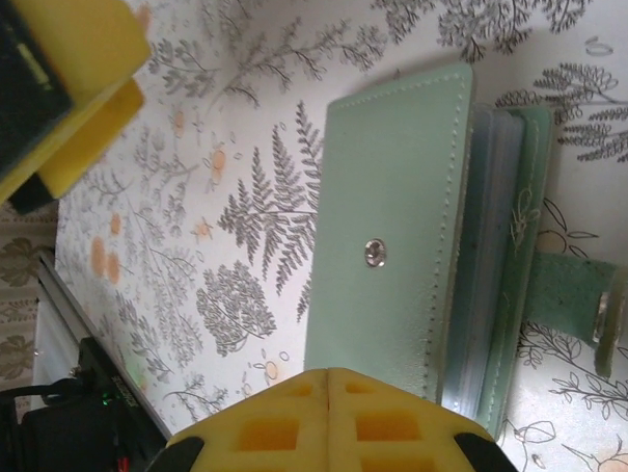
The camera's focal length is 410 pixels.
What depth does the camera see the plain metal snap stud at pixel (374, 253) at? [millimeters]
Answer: approximately 125mm
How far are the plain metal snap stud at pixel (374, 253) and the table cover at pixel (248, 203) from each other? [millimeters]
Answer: approximately 111mm
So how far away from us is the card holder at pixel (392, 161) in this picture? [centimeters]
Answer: approximately 11.9cm
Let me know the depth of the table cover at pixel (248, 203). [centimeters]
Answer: approximately 21.9cm
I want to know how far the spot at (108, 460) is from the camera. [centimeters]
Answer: approximately 30.8cm
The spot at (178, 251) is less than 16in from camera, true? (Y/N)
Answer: Y
